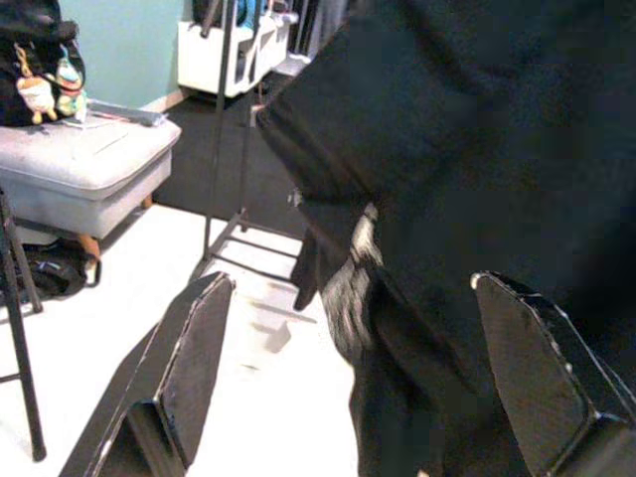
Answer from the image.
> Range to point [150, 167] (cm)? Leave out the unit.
123.8
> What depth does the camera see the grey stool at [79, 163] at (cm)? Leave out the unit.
99.6
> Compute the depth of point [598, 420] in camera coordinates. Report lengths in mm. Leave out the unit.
64
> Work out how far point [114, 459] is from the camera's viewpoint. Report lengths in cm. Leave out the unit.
6.1
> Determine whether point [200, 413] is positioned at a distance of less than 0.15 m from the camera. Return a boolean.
true
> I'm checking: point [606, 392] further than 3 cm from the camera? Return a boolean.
true
